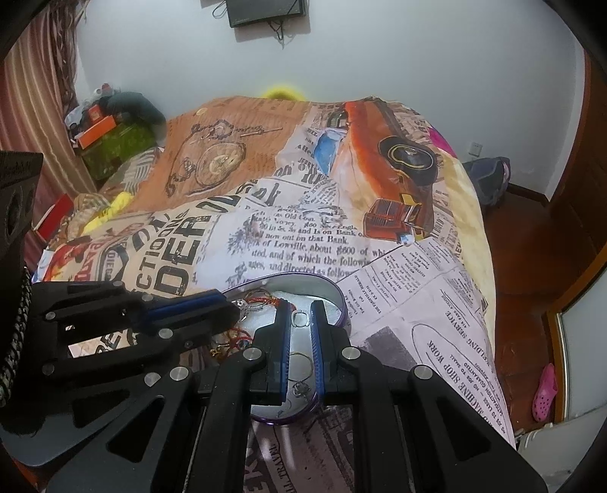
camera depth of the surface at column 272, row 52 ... 92 cm
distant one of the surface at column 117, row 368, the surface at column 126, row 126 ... The surface at column 126, row 126
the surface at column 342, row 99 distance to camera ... 107 cm
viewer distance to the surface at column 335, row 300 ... 14 cm
